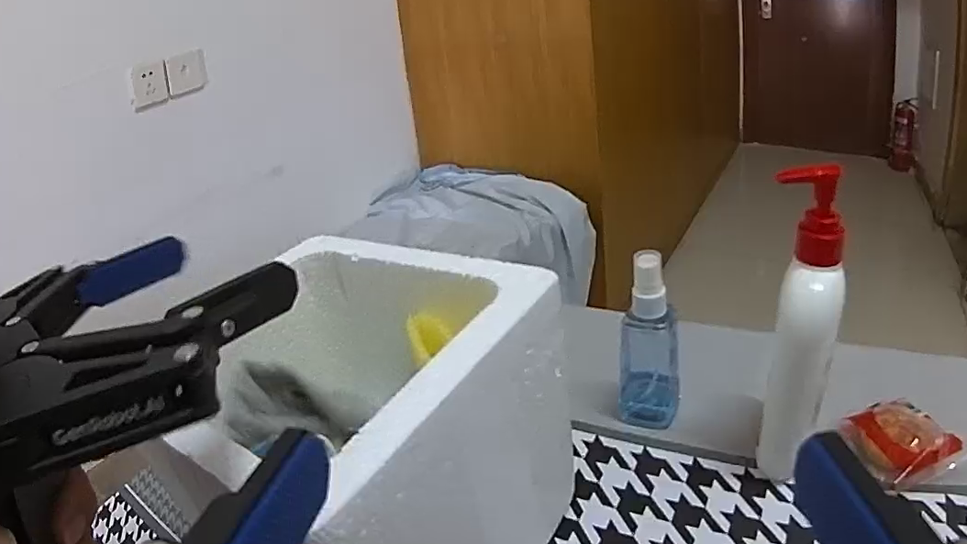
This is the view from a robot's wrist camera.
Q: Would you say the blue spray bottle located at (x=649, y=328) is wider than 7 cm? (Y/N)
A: N
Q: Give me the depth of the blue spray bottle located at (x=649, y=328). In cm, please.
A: 36.0 cm
